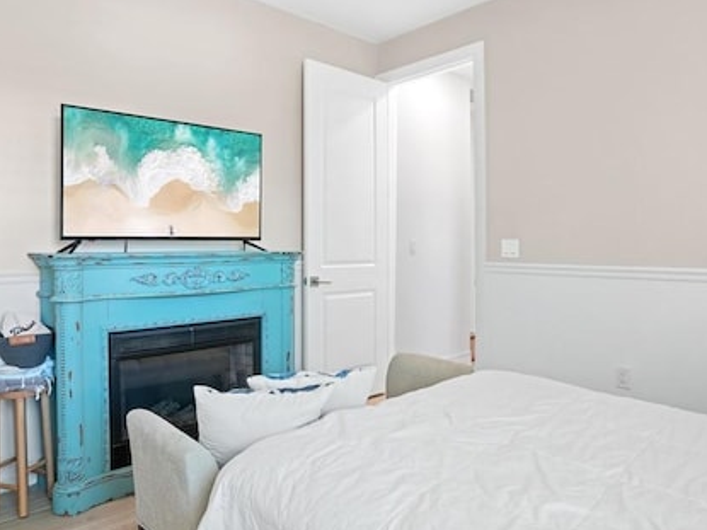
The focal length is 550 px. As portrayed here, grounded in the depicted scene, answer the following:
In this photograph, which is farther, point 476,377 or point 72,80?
point 72,80

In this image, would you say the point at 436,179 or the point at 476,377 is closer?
the point at 476,377

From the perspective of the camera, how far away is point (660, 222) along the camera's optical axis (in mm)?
2847

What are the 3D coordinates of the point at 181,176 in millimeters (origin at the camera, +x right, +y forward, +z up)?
(-972, 3027, 502)

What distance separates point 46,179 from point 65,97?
43 cm

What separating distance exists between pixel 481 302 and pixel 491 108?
4.11ft

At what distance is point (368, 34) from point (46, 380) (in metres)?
3.18

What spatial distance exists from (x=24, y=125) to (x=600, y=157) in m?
3.00

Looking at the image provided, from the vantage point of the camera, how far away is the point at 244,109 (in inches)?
136

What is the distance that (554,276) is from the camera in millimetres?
3231

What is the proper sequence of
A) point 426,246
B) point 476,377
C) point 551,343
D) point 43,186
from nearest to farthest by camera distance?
point 476,377 < point 43,186 < point 551,343 < point 426,246

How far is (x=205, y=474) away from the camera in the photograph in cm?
149

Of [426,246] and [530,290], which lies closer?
[530,290]

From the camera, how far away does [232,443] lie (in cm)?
156

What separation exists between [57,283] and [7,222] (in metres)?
0.42

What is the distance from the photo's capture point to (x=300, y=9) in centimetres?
363

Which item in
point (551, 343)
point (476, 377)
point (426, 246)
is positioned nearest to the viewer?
point (476, 377)

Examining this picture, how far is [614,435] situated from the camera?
1615 millimetres

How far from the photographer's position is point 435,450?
146cm

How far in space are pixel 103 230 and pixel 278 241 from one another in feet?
3.91

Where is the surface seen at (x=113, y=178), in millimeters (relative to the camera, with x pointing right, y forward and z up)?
(-1245, 2766, 452)

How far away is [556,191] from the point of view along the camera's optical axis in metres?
3.23

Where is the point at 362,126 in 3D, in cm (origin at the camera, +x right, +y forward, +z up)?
(6, 398, 102)
